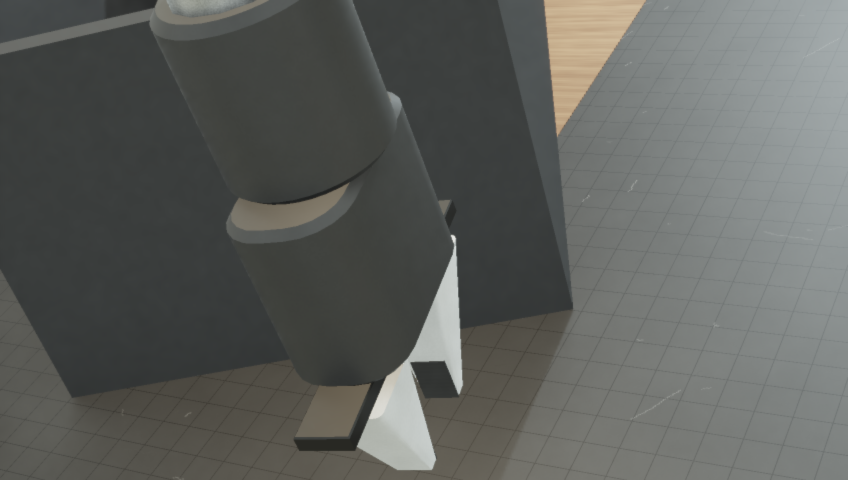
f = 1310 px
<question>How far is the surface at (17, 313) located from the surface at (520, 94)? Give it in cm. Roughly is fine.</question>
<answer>40 cm</answer>
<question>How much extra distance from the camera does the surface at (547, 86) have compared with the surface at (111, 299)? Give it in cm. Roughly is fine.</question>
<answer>14 cm</answer>
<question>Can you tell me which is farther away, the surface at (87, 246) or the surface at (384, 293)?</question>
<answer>The surface at (87, 246)</answer>
